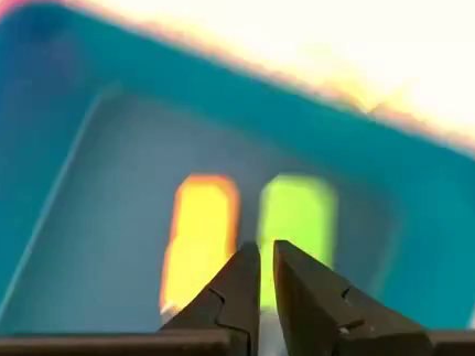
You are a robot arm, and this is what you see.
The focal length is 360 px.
A person stands across from the camera looking straight at it. To that person, is the green spatula at [298, 214] on the right or left side of the orange-yellow spatula at [198, 237]? Answer: left
Does moving the green spatula at [298, 214] a short way to the right in the image take it farther from the orange-yellow spatula at [198, 237]? Answer: yes
